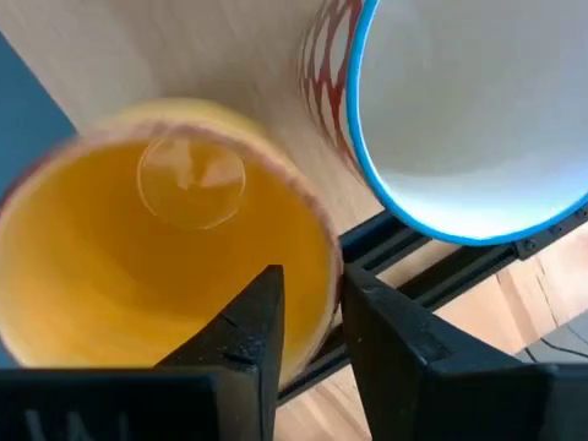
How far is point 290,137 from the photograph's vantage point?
0.21m

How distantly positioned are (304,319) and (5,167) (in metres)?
0.21

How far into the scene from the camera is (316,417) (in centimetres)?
34.2

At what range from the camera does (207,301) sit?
15.2cm

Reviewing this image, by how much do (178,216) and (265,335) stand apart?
0.460 feet

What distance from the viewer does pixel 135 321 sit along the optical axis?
0.443 feet

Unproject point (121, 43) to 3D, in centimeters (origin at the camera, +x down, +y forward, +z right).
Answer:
(-8.1, 17.8, -7.8)

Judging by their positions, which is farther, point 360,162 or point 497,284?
point 497,284

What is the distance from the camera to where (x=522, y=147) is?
128 mm

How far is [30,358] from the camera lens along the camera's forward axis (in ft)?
0.33

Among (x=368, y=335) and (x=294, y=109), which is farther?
(x=294, y=109)

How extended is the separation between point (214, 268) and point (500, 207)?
0.11m

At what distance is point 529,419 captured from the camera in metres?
0.04

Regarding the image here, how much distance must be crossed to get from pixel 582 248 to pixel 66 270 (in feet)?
1.24

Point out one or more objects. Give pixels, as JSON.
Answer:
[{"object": "blue-rimmed patterned mug", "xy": [482, 112]}]

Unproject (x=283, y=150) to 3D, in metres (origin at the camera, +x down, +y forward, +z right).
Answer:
(-0.036, 0.206, -0.006)

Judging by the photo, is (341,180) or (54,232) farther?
(341,180)

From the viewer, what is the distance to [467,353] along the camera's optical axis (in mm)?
62
